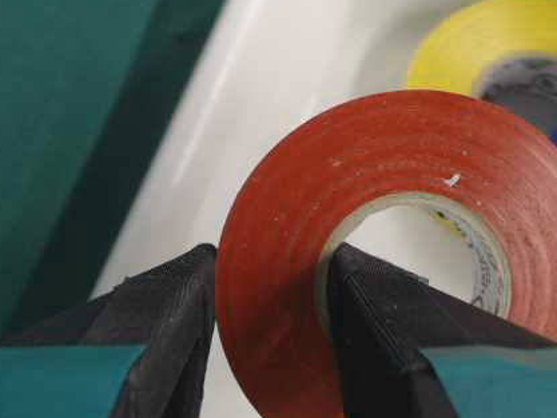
### How far does the point at 134,179 lie from the point of view of this shot, in centimetres? Number only.
26.1

### How far does the point at 107,90 lie from the point of view of this shot, in centimetres? Number only.
27.0

### How far does the point at 546,151 lie from the point of view of this shot, in centimetres? Number only.
14.5

### How far does the point at 421,26 lie from the point of view of this shot, in centimetres? Number only.
27.1

### How far does the point at 351,12 lie from the point of view of this shot, in centimetres? Number only.
27.4

### How far does the point at 465,381 lie from the point of view of this shot, in centimetres? Number only.
9.3

### Guess how far the point at 50,333 is from the lens. Measure in centimetres. Number only.
11.3

### The point at 465,381 from the point at 351,12, distance, in centimetres? Number only.
19.8

